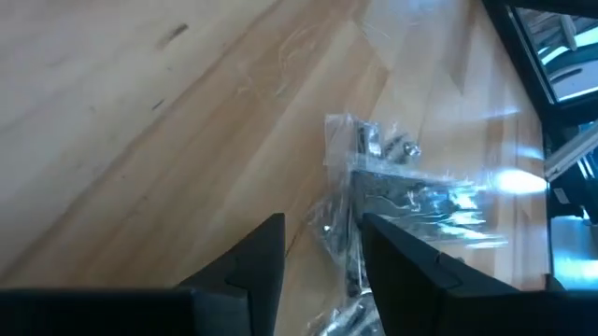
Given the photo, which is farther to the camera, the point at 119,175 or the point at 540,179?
the point at 540,179

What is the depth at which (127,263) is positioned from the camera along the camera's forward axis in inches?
3.32

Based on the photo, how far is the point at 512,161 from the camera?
1.111 feet

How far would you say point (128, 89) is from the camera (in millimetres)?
94

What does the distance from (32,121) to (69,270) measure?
39 millimetres

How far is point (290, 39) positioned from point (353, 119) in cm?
5.2

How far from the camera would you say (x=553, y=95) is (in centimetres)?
46.9

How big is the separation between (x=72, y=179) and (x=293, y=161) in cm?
7.8

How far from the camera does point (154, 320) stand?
0.114ft

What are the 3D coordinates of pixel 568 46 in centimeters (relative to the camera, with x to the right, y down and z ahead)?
(161.4, -75.4, 180.8)

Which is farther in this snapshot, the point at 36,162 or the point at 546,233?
the point at 546,233

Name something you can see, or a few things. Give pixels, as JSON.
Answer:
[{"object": "crinkled clear-wrapped packet", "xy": [402, 190]}]

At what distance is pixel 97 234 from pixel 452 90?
0.916 ft

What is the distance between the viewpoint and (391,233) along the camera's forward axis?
0.09 meters

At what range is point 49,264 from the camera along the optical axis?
74 millimetres

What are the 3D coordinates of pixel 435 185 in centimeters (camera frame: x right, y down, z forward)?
(9.0, 0.9, 20.0)

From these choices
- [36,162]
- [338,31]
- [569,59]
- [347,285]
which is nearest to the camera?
[36,162]

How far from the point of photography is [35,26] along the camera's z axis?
8.2 centimetres
